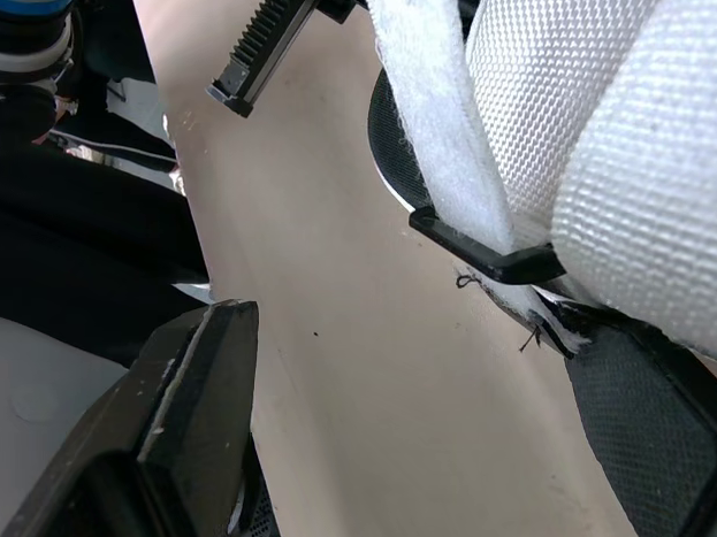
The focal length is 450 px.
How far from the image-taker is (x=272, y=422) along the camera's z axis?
17.0 cm

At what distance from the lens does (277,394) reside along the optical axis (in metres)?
0.17

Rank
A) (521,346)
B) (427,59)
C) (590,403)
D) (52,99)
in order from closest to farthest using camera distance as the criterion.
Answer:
(427,59)
(590,403)
(521,346)
(52,99)

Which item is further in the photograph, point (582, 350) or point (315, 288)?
point (315, 288)

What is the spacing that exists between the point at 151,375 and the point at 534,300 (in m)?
0.06

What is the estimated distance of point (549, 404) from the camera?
11.1cm

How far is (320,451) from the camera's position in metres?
0.15

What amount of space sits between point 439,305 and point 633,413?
69 mm

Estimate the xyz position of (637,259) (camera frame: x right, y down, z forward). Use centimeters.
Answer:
(3.5, -0.1, 5.6)

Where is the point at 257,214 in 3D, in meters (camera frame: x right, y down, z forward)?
(-0.044, -0.023, 0.195)

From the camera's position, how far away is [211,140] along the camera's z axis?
22.8 cm

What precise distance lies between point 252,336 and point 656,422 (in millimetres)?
74

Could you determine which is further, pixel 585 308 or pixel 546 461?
pixel 546 461

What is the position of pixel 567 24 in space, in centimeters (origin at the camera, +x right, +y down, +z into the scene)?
(3.8, -4.4, 8.0)

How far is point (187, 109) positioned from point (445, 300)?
192 millimetres

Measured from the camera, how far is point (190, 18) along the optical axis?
0.27 metres

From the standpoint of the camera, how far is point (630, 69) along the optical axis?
2.26 inches

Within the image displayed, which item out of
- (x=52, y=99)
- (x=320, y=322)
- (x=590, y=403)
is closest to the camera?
(x=590, y=403)

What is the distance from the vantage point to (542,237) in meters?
0.07

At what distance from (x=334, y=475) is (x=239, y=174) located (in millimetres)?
135

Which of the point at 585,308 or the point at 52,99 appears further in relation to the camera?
the point at 52,99

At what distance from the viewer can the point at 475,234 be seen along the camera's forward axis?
0.07m
